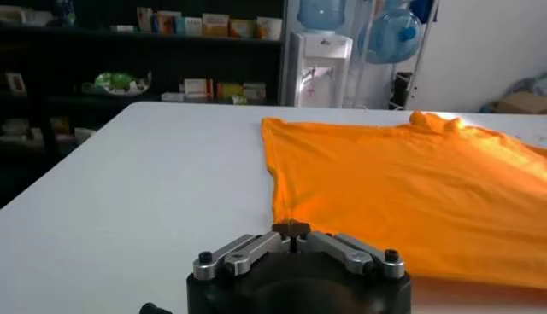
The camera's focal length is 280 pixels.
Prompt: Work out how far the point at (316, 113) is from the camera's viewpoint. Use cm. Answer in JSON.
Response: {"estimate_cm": 68}

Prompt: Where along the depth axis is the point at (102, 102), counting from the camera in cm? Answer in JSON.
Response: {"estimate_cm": 160}

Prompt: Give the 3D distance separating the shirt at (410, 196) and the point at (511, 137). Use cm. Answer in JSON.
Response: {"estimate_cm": 38}

